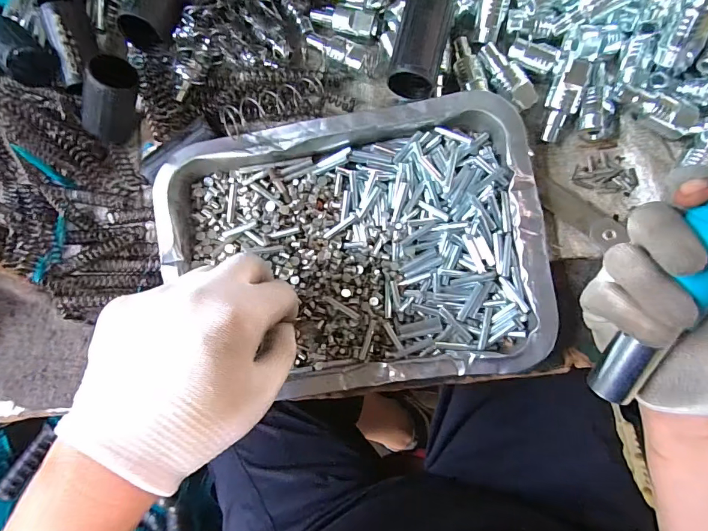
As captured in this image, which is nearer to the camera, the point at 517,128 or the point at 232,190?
the point at 517,128

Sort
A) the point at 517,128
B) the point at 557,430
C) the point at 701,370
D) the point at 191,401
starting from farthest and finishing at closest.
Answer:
1. the point at 557,430
2. the point at 517,128
3. the point at 701,370
4. the point at 191,401

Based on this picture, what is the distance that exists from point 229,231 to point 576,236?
0.246 metres

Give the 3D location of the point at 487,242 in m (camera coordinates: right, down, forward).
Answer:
(0.089, -0.015, 0.268)

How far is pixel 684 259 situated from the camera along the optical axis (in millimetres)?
175

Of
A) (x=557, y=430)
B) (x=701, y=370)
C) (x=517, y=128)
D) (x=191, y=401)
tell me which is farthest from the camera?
(x=557, y=430)

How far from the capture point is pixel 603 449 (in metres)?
0.370

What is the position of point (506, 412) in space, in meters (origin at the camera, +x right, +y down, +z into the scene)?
(0.146, 0.141, 0.384)

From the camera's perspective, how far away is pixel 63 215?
32.7 cm

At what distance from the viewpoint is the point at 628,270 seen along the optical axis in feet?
0.654

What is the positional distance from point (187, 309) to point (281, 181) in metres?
0.130

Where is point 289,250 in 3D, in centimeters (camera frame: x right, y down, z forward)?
(-4.8, -1.1, 29.8)

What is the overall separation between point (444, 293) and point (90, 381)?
20.5 centimetres

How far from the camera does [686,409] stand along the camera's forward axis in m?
0.228

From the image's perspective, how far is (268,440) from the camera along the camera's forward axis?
463mm

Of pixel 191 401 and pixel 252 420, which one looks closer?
pixel 191 401

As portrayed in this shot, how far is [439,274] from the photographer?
271 millimetres

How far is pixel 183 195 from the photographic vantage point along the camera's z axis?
0.298 m

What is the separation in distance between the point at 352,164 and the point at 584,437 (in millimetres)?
325

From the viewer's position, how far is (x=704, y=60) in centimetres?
24.1

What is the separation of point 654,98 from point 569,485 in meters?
0.319

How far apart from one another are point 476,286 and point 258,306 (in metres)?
0.140

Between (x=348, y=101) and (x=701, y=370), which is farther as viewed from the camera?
(x=348, y=101)
